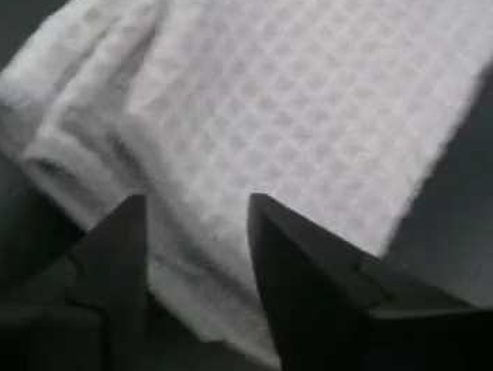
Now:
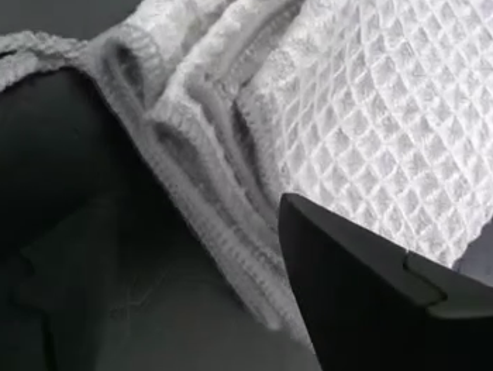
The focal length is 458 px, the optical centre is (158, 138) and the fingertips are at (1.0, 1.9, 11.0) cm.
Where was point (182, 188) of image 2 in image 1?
[79, 213]
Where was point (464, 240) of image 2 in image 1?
[387, 216]
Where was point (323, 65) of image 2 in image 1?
[195, 77]
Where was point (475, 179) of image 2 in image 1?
[385, 155]
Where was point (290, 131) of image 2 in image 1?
[175, 145]
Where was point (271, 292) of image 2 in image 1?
[190, 304]
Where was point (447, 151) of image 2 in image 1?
[349, 134]
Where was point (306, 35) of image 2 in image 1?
[162, 53]
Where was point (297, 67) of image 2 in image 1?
[161, 83]
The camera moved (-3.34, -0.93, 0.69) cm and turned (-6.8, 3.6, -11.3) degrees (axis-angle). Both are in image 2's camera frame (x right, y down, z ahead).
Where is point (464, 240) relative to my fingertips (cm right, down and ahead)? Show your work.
Same point in image 1: (387, 216)
Lens distortion: small
Without the rotation = (387, 216) rotated by (6.8, -3.6, 11.3) degrees = (335, 198)
Shift in x = 335 - 464 = -129 px
Pixels from centre = 335 - 158 = 177 px
Depth = (focal length * move right - pixels from centre * move ahead) / shift = (458 * (-3.34) - 177 * 0.69) / (-129) = (-1529.72 - 122.13) / (-129) = -1651.85 / (-129) = 12.8 cm
Right of the camera: about 8.7 cm
Down from the camera: about 2.9 cm
Offset = (right, down, depth) - fingertips = (8.7, 2.9, 12.8) - (1.0, 1.9, 11.0) = (7.7, 1.0, 1.8) cm
Between the fingers? no
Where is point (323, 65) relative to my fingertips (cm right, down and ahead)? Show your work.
Same point in image 1: (195, 77)
Lens distortion: small
Without the rotation = (195, 77) rotated by (6.8, -3.6, 11.3) degrees = (184, 27)
Shift in x = 184 - 323 = -139 px
Pixels from centre = 184 - 158 = 26 px
Depth = (focal length * move right - pixels from centre * move ahead) / shift = (458 * (-3.34) - 26 * 0.69) / (-139) = (-1529.72 - 17.94) / (-139) = -1547.66 / (-139) = 11.1 cm
Right of the camera = (x - centre x) * depth / focal length = (323 - 158) * 11.1 / 458 = 4.0 cm
Down from the camera = (y - centre y) * depth / focal length = (65 - 138) * 11.1 / 458 = -1.8 cm
Offset = (right, down, depth) - fingertips = (4.0, -1.8, 11.1) - (1.0, 1.9, 11.0) = (3.0, -3.7, 0.1) cm
Between the fingers? no
